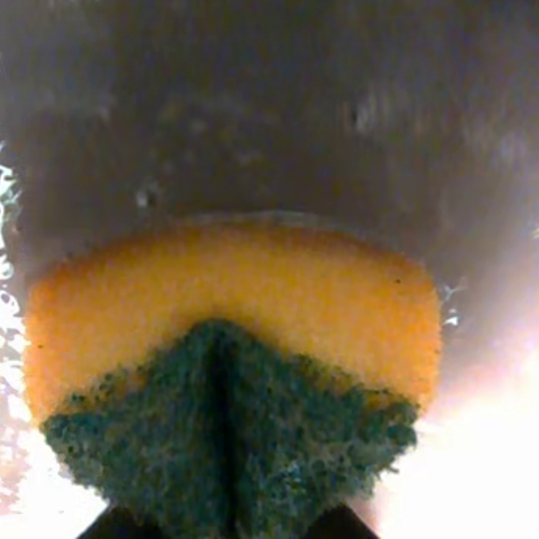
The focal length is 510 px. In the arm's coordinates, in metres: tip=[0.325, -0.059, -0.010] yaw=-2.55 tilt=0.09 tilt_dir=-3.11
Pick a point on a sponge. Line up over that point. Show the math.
Sponge: at (235, 338)
Going straight down, the gripper lands at: (225, 437)
Gap right in the image ≈ 0.000 m
Gap up in the image ≈ 0.036 m
Image right, in the arm's axes = (cos(yaw), sin(yaw)) = (cos(-2.55), sin(-2.55)) = (-0.830, -0.558)
Image up, in the arm's axes = (-sin(yaw), cos(yaw)) = (0.558, -0.830)
Move = gap right * image right + gap up * image up = 0.000 * (-0.830, -0.558) + 0.036 * (0.558, -0.830) = (0.020, -0.030) m
New position = tip + move = (0.325, -0.059) + (0.020, -0.030) = (0.345, -0.089) m
Length of the move = sqrt(0.020^2 + (-0.030)^2) = 0.036 m
Already lined up (within 0.02 m)? 0.036 >= 0.02, so no
